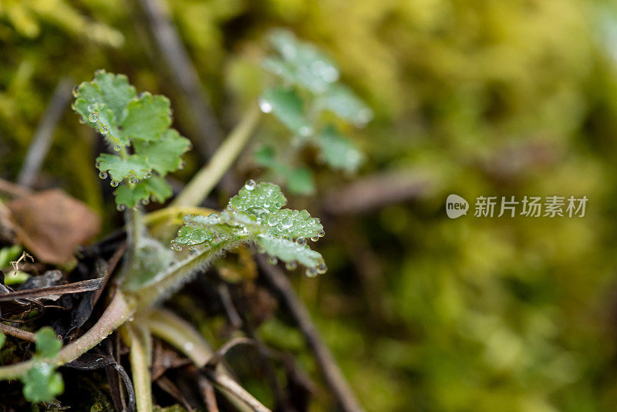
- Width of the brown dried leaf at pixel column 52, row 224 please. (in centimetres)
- 1.0 centimetres
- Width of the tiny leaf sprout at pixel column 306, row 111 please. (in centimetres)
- 1.7 centimetres
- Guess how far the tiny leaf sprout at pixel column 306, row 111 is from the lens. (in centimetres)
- 12.4 centimetres
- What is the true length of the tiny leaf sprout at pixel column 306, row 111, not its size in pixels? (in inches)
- 1.0 inches
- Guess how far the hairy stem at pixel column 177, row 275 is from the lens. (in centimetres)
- 9.5 centimetres
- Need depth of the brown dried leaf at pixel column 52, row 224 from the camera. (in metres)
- 0.105 metres
